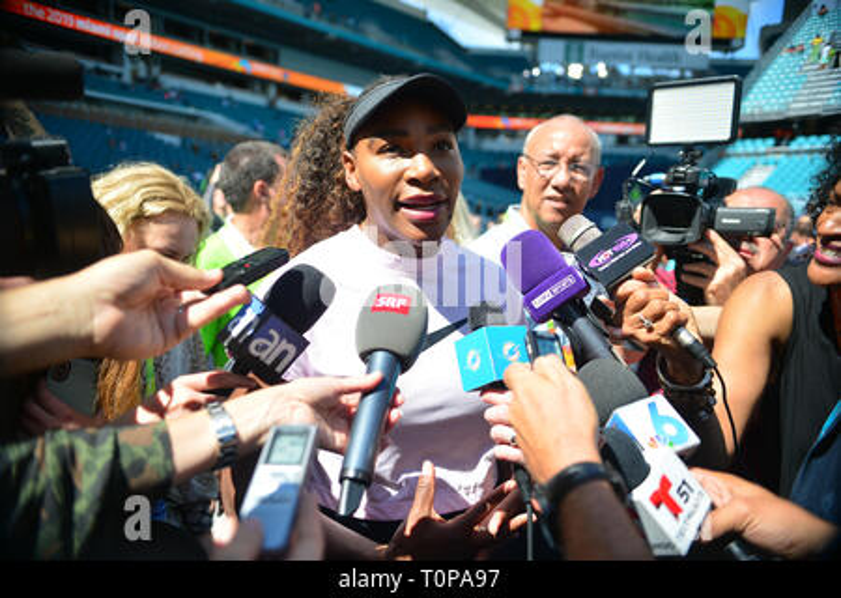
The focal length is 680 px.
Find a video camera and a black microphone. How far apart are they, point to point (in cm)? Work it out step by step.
Video camera: pixel (688, 178), depth ≈ 112.3 cm
Black microphone: pixel (391, 359), depth ≈ 67.6 cm
Gap across the image ≈ 54.0 cm
Depth gap = 112.3 − 67.6 = 44.7 cm
Distance = √(gap across the image² + depth gap²) = √(54.0² + 44.7²) = 70.1 cm
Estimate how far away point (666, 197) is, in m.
1.123
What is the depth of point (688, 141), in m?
1.164
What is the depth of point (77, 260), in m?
0.612
